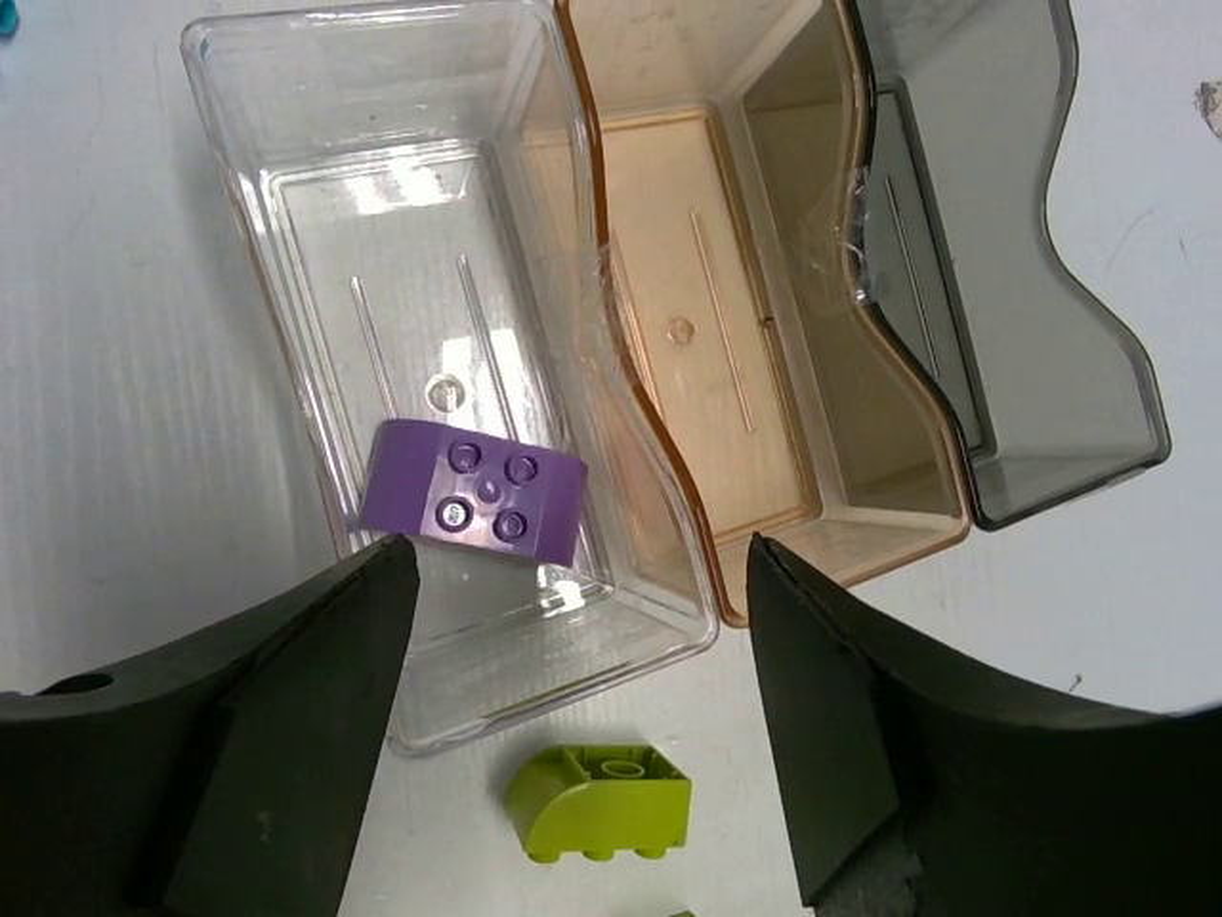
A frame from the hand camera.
Q1. farther from camera: the bare tan bin at (816,444) or the purple lego at (451,486)? Return JSON.
A1. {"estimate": "bare tan bin"}

Q2. Give me the width of the purple lego at (451,486), please. Measure in mm. A rough figure will do. Return JSON.
A2. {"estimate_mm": 31}

Q3. Longest visible extent of the purple lego at (451,486) in mm? A rough figure will do. Return JSON.
A3. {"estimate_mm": 61}

